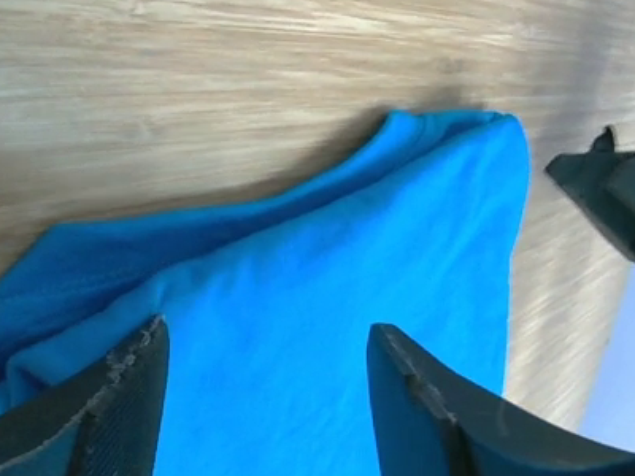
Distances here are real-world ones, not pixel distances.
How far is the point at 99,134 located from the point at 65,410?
77 millimetres

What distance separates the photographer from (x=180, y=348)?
155 mm

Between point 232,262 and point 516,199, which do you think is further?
point 516,199

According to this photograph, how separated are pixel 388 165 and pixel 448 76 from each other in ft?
0.194

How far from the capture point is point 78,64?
135 millimetres

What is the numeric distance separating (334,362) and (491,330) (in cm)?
10.7

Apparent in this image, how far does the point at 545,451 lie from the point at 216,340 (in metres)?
0.107

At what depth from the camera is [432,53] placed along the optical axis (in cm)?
24.1

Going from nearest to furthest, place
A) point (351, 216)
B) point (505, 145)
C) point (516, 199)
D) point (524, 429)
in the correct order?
point (524, 429)
point (351, 216)
point (505, 145)
point (516, 199)

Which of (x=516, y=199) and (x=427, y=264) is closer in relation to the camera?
(x=427, y=264)

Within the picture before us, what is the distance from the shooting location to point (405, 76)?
23.2 centimetres

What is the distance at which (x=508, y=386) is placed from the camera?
450 millimetres

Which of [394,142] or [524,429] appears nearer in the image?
[524,429]

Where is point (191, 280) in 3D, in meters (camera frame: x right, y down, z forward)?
(-0.032, 0.011, 0.155)

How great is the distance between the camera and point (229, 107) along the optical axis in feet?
0.564

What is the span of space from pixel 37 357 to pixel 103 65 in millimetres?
66

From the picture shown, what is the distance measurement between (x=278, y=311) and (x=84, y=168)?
0.218 feet

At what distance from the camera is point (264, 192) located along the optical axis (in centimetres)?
19.4

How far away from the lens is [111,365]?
10.9 cm

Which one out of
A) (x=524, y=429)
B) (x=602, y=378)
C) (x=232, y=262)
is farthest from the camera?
(x=602, y=378)

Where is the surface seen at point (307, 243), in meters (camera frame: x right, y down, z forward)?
(-0.003, 0.002, 0.179)

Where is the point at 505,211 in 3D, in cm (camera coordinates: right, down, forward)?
(7.9, -1.1, 26.7)

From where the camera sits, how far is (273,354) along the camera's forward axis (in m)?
0.182
